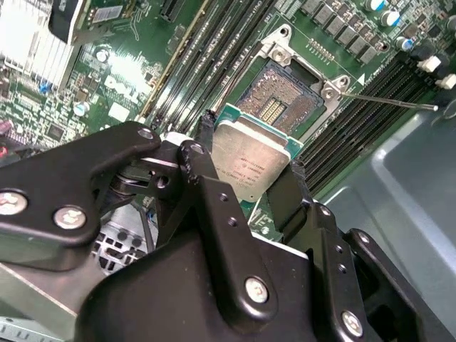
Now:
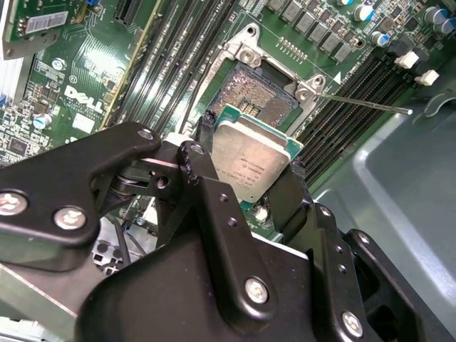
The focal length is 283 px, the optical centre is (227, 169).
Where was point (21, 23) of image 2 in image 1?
[91, 13]
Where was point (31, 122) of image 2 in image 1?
[71, 109]
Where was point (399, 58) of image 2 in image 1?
[422, 62]
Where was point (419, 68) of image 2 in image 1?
[440, 72]
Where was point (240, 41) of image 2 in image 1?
[273, 41]
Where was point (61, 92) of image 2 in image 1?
[101, 82]
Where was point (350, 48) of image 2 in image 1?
[376, 51]
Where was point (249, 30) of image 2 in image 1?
[282, 31]
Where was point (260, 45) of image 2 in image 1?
[291, 46]
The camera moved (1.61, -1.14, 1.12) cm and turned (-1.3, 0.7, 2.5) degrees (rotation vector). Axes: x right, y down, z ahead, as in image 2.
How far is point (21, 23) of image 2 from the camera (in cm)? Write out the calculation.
Same point in image 1: (91, 13)
Lens distortion: small
Corrected for the turn = (91, 13) rotated by (1.3, -0.7, -2.5) degrees = (78, 10)
Disparity in x = 78 − 21 = 57 px
Pixels from centre = 78 − 227 = -149 px
Depth = (focal length × move right − pixels from centre × move ahead) ÷ disparity = (283 × 1.61 − (-149) × 1.12) ÷ 57 = (455.63 − (-166.88)) ÷ 57 = 622.51 ÷ 57 = 10.9 cm
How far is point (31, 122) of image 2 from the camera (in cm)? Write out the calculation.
Same point in image 1: (71, 109)
Lens distortion: small
Corrected for the turn = (71, 109) rotated by (1.3, -0.7, -2.5) degrees = (63, 109)
Disparity in x = 63 − 31 = 32 px
Pixels from centre = 63 − 227 = -164 px
Depth = (focal length × move right − pixels from centre × move ahead) ÷ disparity = (283 × 1.61 − (-164) × 1.12) ÷ 32 = (455.63 − (-183.68)) ÷ 32 = 639.31 ÷ 32 = 20.0 cm
